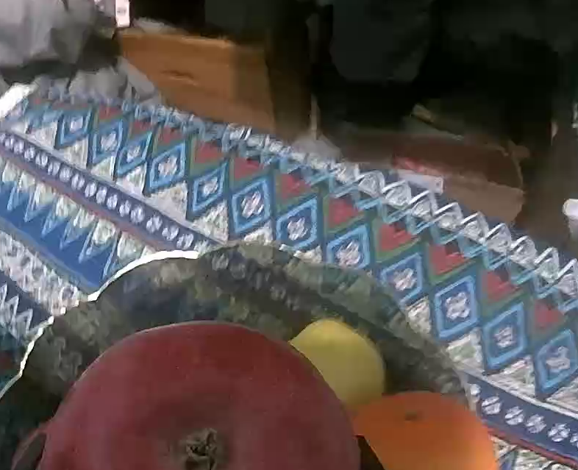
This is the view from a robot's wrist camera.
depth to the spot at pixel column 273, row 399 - 0.085 meters
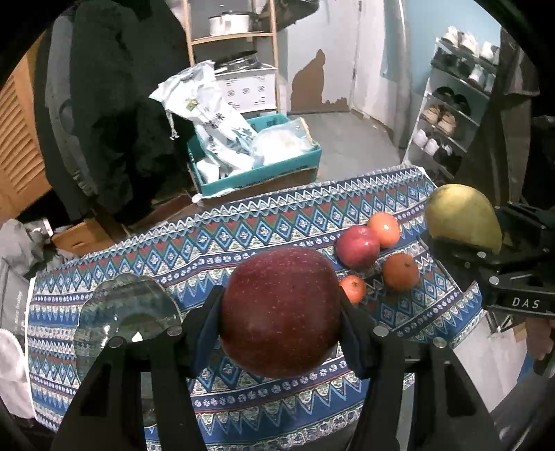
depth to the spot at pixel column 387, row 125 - 1.421 meters
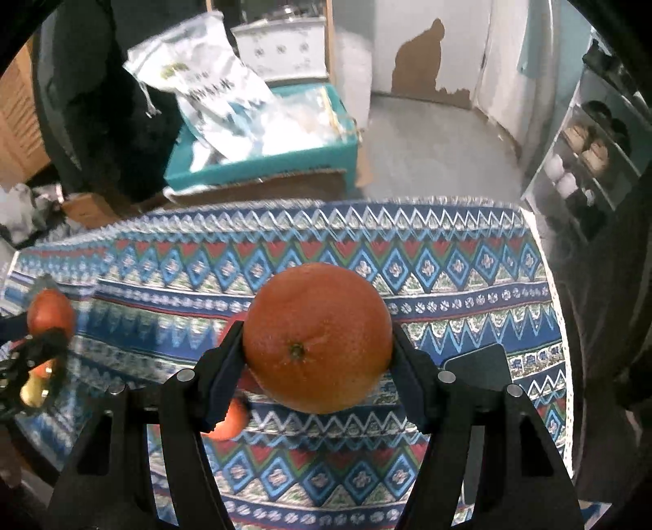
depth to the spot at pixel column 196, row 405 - 0.064 meters
